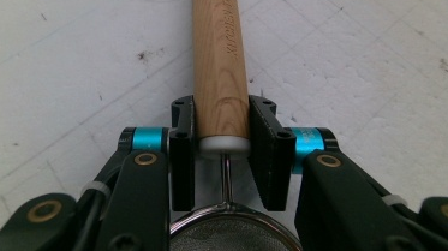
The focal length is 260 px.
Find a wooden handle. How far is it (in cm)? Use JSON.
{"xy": [221, 95], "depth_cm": 8.7}
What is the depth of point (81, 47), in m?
0.13
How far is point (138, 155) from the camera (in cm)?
6.9
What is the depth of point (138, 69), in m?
0.12
